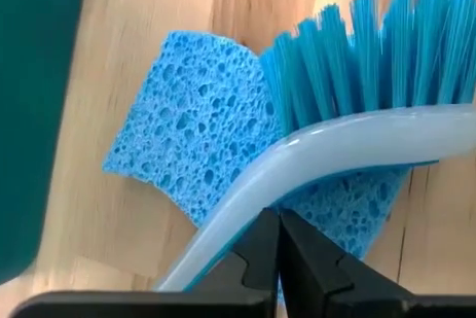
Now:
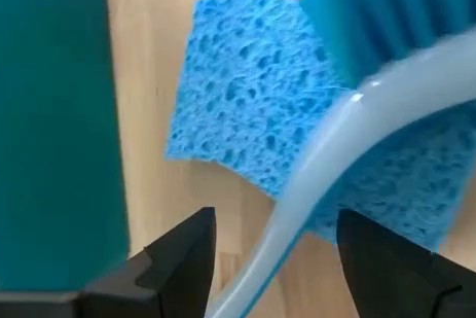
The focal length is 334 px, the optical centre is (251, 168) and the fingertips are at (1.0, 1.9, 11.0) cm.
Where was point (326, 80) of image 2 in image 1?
[270, 132]
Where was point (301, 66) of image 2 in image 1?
[251, 114]
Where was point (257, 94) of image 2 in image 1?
[206, 129]
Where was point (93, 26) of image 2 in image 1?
[60, 25]
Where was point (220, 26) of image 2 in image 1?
[186, 61]
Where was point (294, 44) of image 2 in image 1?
[248, 94]
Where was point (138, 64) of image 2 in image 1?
[97, 71]
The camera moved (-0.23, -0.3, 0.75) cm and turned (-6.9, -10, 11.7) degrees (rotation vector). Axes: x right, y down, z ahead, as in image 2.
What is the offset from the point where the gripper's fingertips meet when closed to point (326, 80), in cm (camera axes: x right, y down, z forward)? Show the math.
Match in image 1: (270, 132)
Lens distortion: small
Corrected for the turn = (270, 132) rotated by (6.9, 10, -11.7) degrees = (318, 80)
Parallax in x = 318 - 326 = -8 px, too small to triangulate
Depth by eye: about 10.5 cm
Right of the camera = (x - centre x) * depth / focal length = (326 - 251) * 10.5 / 334 = 2.4 cm
Down from the camera = (y - centre y) * depth / focal length = (80 - 168) * 10.5 / 334 = -2.8 cm
Offset = (right, down, depth) - fingertips = (2.4, -2.8, 10.5) - (1.0, 1.9, 11.0) = (1.4, -4.7, -0.5) cm
Between the fingers? no
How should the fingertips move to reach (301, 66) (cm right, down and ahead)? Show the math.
Match in image 1: (251, 114)
Lens distortion: small
Corrected for the turn = (251, 114) rotated by (6.9, 10, -11.7) degrees = (295, 66)
Parallax in x = 295 - 301 = -6 px, too small to triangulate
Depth by eye: about 10.8 cm
Right of the camera = (x - centre x) * depth / focal length = (301 - 251) * 10.8 / 334 = 1.6 cm
Down from the camera = (y - centre y) * depth / focal length = (66 - 168) * 10.8 / 334 = -3.3 cm
Offset = (right, down, depth) - fingertips = (1.6, -3.3, 10.8) - (1.0, 1.9, 11.0) = (0.6, -5.2, -0.2) cm
Between the fingers? no
